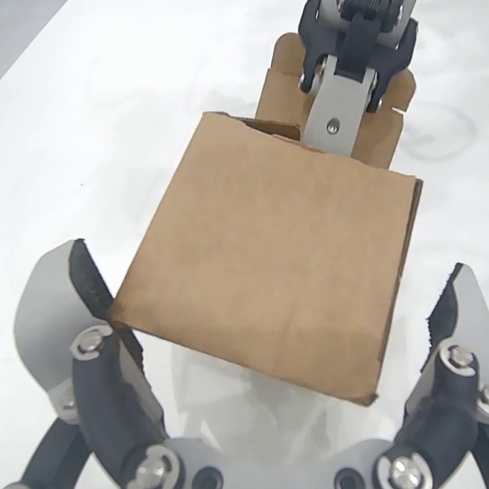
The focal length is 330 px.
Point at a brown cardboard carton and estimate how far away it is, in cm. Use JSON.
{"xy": [270, 258], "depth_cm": 11.7}
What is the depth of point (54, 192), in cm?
23.4
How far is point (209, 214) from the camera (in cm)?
11.8
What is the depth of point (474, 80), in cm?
29.9
